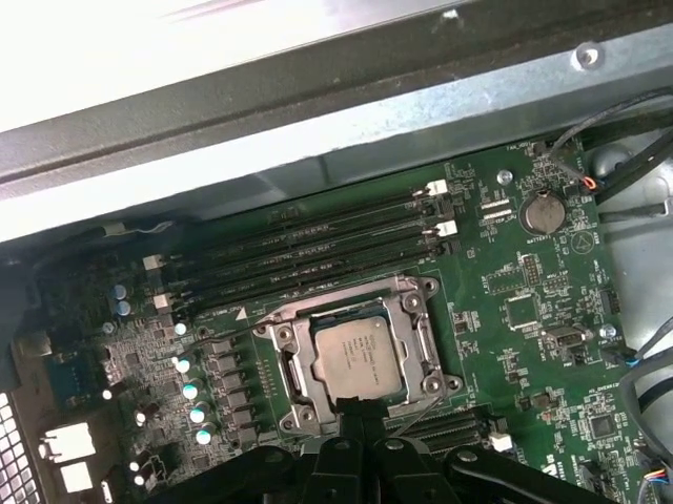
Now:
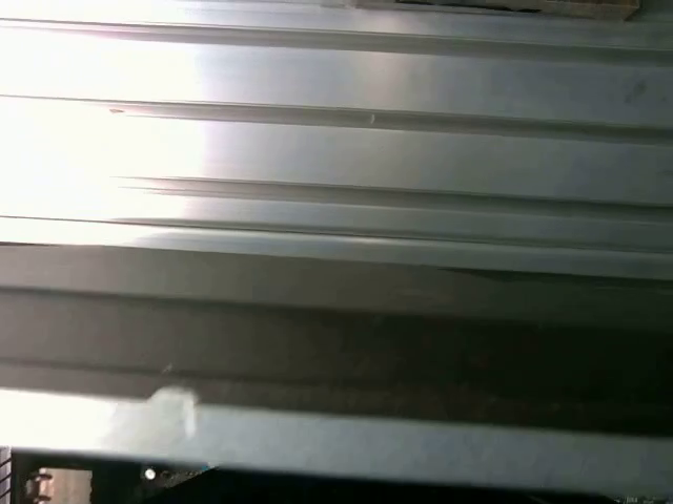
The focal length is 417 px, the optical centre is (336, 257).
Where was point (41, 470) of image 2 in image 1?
[47, 434]
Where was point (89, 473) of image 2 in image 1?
[85, 424]
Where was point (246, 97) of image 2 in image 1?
[125, 89]
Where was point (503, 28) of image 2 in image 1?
out of view
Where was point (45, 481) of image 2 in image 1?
[53, 441]
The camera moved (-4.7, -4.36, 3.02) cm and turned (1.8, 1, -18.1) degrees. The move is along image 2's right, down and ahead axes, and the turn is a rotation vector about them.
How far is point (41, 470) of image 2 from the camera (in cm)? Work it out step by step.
In image 1: (47, 434)
Lens distortion: small
With the camera's turn undone = (47, 434) rotated by (-1.8, -1, 18.1) degrees = (-11, 349)
Shift in y = 349 − 470 = -121 px
Pixels from centre = 349 − 257 = 92 px
Depth = (focal length × move down − pixels from centre × move ahead) / shift = (417 × (-4.36) − 92 × 3.02) / (-121) = (-1818.12 − 277.84) / (-121) = -2095.96 / (-121) = 17.3 cm
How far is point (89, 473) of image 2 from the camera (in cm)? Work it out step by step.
In image 1: (85, 424)
Lens distortion: small
With the camera's turn undone = (85, 424) rotated by (-1.8, -1, 18.1) degrees = (30, 351)
Shift in y = 351 − 473 = -122 px
Pixels from centre = 351 − 257 = 94 px
Depth = (focal length × move down − pixels from centre × move ahead) / shift = (417 × (-4.36) − 94 × 3.02) / (-122) = (-1818.12 − 283.88) / (-122) = -2102 / (-122) = 17.2 cm
